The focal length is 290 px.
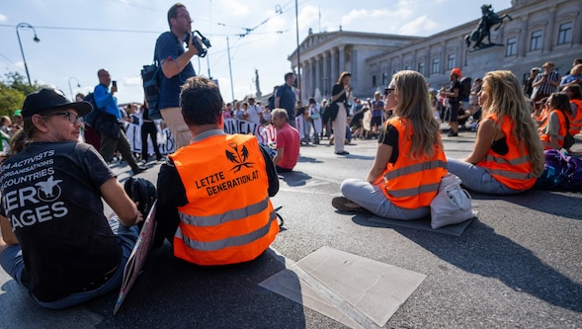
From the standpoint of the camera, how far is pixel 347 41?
57949mm

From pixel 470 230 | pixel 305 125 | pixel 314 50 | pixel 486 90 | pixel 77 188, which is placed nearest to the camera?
pixel 77 188

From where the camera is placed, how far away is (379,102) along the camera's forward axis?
40.2 ft

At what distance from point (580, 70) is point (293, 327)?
11535 mm

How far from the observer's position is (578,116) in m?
6.00

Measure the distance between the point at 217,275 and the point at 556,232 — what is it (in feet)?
8.79

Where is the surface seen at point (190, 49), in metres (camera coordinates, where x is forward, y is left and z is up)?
(3.40, 1.19, 1.35)

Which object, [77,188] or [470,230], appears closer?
[77,188]

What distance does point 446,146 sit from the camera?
24.9ft

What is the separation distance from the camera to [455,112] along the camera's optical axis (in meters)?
9.92

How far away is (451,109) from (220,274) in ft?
33.9

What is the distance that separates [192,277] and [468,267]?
187 cm

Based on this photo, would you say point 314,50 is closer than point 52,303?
No

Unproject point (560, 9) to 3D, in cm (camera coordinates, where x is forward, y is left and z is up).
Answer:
(3353, -3079, 1771)

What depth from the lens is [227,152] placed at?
6.00 ft

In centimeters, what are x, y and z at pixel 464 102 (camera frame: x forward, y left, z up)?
(1385, -825, 295)

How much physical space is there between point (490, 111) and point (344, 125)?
4.74m

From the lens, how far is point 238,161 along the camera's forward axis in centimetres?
187

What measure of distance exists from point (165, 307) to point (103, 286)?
0.45 m

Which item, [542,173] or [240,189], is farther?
[542,173]

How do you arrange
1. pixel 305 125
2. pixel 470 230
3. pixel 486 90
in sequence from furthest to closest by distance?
pixel 305 125 → pixel 486 90 → pixel 470 230

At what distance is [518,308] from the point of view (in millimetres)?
1500

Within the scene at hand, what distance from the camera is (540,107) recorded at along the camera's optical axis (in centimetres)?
740
